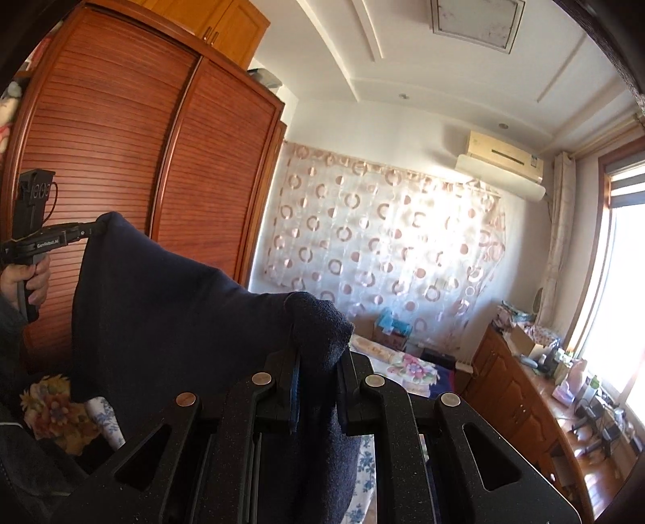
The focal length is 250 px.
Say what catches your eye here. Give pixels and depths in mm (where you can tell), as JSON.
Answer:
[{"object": "garment", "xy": [182, 314]}, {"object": "tall wooden wardrobe", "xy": [141, 161], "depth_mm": 764}]

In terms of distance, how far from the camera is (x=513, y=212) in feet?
5.561

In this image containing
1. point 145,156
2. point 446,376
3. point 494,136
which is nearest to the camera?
point 145,156

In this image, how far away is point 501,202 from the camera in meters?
1.730

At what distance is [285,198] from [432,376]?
2.087 meters

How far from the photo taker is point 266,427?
62 millimetres

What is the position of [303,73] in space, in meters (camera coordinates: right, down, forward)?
(-0.121, -1.796, 1.774)

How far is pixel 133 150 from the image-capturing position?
703 mm

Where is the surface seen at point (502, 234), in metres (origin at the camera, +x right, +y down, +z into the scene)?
(1.654, -0.295, 1.754)

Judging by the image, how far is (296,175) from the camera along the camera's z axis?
7.913ft

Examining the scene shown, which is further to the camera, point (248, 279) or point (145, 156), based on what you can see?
point (248, 279)

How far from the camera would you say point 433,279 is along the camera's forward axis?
204.1 cm

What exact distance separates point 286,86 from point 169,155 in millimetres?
1887

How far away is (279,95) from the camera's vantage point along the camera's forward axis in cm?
205.7

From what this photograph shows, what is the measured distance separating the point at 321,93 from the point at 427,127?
1127 millimetres

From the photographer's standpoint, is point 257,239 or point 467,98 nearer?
point 467,98

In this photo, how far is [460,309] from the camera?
76.80 inches

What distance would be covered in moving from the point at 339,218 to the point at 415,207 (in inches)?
28.14
